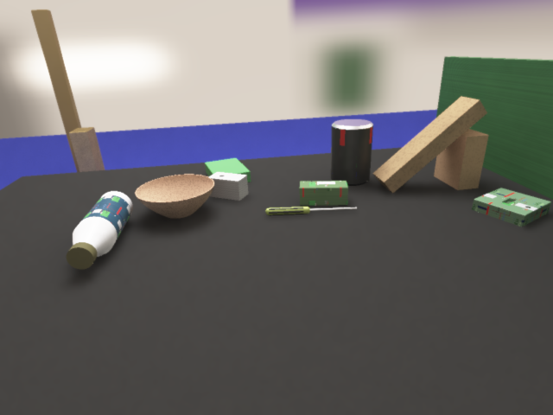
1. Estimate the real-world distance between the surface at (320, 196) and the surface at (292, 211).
6 centimetres
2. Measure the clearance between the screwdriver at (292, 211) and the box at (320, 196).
2 centimetres
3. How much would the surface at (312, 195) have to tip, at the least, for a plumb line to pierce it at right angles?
90 deg
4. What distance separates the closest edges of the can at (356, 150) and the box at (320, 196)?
5 centimetres
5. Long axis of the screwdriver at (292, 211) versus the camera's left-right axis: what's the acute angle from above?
0 deg
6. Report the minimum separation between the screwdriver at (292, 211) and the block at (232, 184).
8 centimetres
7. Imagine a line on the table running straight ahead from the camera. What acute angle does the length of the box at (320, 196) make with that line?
84 deg
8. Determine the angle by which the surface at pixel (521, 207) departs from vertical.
90 deg
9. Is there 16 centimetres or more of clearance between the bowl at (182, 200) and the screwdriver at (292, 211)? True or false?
False
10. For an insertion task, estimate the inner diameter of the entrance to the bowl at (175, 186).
12 centimetres
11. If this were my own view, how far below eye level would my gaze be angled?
24 deg
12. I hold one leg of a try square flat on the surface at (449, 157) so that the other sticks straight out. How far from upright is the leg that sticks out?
90 deg
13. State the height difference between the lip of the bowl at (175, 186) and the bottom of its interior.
4 centimetres
